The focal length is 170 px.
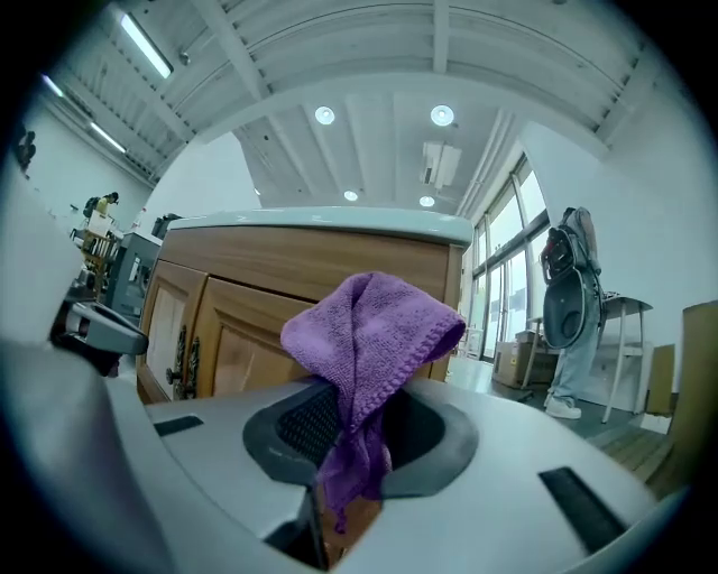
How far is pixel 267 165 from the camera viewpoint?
5029 mm

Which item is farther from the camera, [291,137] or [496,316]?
[291,137]

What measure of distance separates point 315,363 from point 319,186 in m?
7.464

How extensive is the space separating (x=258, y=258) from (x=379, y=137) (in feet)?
18.580

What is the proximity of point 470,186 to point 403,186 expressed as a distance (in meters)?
2.259

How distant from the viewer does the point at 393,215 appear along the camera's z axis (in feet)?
0.483

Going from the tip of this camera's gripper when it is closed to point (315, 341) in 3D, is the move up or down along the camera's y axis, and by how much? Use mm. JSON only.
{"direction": "up", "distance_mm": 22}

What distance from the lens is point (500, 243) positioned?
3.395 metres

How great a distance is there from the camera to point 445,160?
3.796 m

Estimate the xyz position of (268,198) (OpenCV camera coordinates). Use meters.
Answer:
(-3.807, -3.685, 5.898)

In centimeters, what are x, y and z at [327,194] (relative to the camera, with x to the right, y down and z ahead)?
(-145.9, -392.6, 638.1)

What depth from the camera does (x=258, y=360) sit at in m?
0.147

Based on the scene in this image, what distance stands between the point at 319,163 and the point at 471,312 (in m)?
6.856

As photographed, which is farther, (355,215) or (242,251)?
(242,251)

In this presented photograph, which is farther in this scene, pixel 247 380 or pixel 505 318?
pixel 505 318

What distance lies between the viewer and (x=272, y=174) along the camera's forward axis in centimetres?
540.0

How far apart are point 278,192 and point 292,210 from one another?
786.8 cm

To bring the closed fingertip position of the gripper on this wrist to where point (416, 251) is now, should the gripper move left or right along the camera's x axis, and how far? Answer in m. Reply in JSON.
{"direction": "right", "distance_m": 0.054}

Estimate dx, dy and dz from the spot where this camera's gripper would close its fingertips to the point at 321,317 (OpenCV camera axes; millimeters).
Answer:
(-19, -35, 0)

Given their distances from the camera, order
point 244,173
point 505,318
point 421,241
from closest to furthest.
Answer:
point 421,241
point 505,318
point 244,173

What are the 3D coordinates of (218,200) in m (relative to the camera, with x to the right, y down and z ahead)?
(-3.073, -1.909, 2.715)

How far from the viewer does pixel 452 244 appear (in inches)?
5.28

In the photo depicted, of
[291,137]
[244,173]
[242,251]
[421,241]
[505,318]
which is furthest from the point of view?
[291,137]

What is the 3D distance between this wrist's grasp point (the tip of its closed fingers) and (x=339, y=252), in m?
0.100

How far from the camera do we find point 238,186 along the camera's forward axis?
10.333 ft

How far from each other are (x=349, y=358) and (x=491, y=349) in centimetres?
427.4

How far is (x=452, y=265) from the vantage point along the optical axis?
0.132 metres
